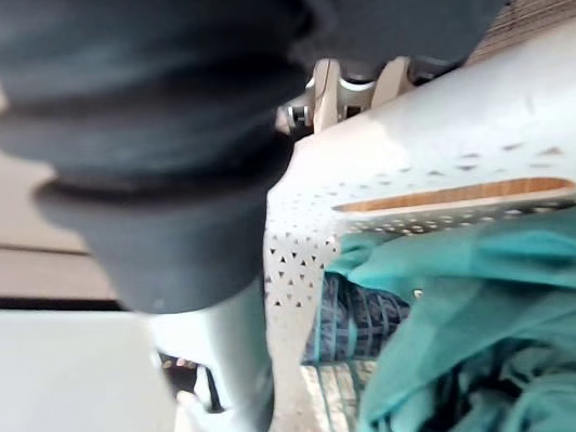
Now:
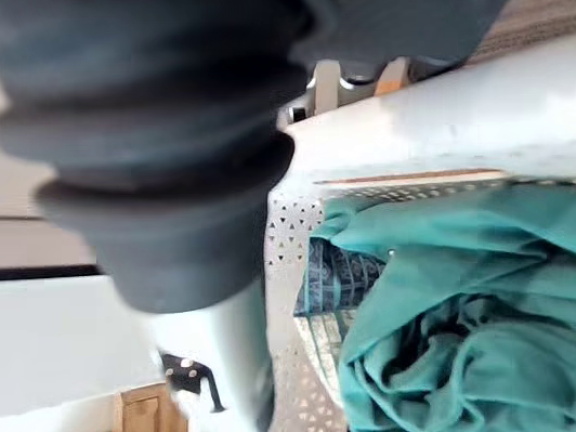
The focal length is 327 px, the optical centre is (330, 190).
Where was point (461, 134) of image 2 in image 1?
[539, 112]
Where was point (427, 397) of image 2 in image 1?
out of view
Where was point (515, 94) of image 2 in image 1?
out of view
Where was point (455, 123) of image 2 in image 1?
[530, 100]
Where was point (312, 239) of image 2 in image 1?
[326, 274]
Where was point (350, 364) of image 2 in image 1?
[373, 423]
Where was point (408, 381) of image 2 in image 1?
out of view
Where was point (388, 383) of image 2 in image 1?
out of view
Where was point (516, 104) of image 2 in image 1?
out of view
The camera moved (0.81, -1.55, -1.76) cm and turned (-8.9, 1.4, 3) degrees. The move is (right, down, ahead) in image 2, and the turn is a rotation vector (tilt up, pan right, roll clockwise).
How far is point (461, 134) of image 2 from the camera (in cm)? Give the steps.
In image 1: (539, 112)
Lens distortion: small
Corrected for the turn = (539, 112) rotated by (8.9, -1.4, -3) degrees = (533, 46)
Shift in y = 46 - 134 = -88 px
Pixels from centre = 46 - 190 = -144 px
Depth = (focal length * move down - pixels from centre * move ahead) / shift = (327 * (-1.55) - (-144) * (-1.76)) / (-88) = (-506.85 - 253.44) / (-88) = -760.29 / (-88) = 8.6 cm
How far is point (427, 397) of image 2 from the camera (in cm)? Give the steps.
In image 1: out of view, so can't triangulate
Estimated depth ~ 14.0 cm
